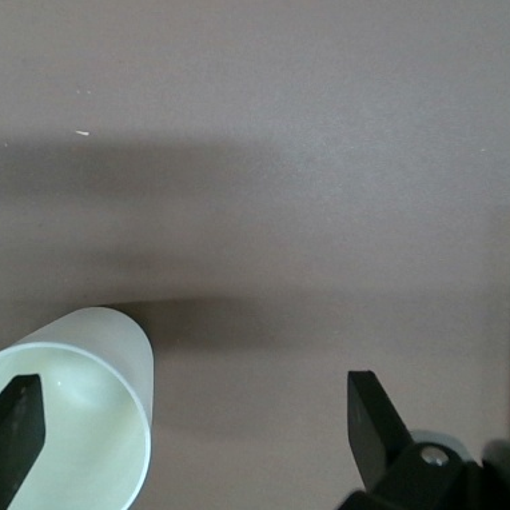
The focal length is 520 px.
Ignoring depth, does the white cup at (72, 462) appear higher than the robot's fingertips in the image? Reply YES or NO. NO
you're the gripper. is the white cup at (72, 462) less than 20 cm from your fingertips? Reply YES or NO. YES
